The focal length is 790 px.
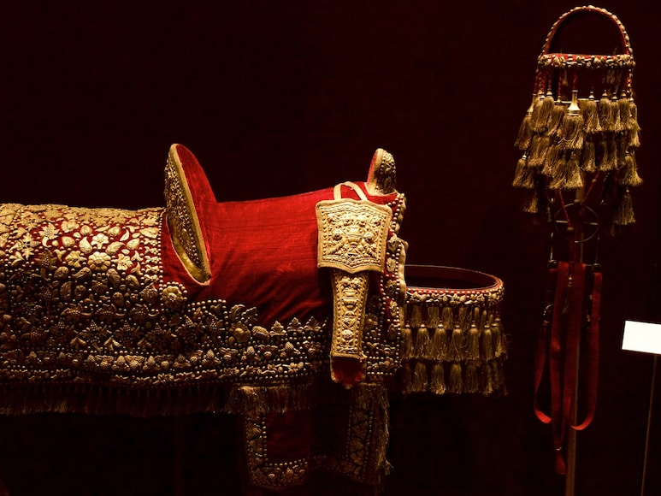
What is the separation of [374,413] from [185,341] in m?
0.50

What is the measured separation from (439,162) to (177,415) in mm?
1155

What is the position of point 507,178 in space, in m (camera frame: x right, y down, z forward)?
(0.57, -0.22, 2.58)

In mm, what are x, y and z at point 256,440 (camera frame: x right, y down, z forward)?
(-182, 477, 1951)

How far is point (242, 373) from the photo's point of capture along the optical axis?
1949mm

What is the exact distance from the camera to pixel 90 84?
8.13 ft

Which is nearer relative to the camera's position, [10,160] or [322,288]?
[322,288]

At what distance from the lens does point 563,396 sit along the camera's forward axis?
7.67 ft

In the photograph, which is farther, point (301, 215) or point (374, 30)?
point (374, 30)

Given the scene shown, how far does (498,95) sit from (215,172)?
94cm

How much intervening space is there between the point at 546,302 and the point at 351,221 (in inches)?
29.2

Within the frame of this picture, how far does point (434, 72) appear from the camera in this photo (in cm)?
253

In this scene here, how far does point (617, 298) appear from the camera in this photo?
104 inches

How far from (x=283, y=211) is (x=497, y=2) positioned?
40.1 inches

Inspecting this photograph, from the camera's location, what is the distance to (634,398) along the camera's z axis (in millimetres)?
2702

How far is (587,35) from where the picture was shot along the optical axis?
8.09 ft

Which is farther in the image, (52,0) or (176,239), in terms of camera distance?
(52,0)

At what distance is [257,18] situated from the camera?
250 centimetres

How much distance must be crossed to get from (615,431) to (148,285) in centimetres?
171

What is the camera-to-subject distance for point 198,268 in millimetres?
1940

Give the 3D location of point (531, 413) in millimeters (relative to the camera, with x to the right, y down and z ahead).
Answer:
(681, 562, 2729)
